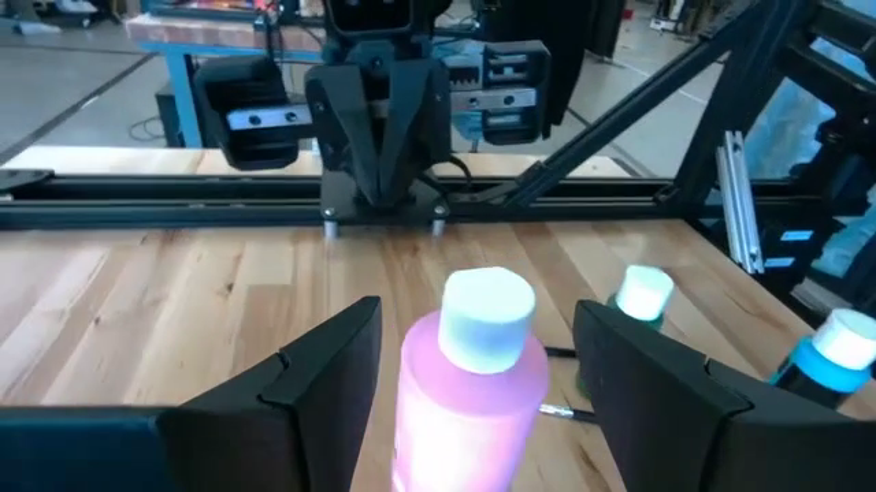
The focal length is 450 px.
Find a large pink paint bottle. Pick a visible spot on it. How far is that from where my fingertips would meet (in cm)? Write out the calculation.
Where the fingertips would meet: pixel (481, 327), depth ≈ 11.0 cm
Large pink paint bottle: pixel (466, 376), depth ≈ 13.1 cm
Ahead = object depth - fingertip depth = 13.1 - 11.0 = 2.1 cm
Right of the fingertips ≈ -0.3 cm
Down from the fingertips ≈ 1.9 cm
Total distance = sqrt(ahead^2 + right^2 + down^2) = sqrt(2.1^2 + (-0.3)^2 + 1.9^2) = 2.8 cm
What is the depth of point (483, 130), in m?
0.264
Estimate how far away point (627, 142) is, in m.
2.978
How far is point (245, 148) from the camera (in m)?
0.255
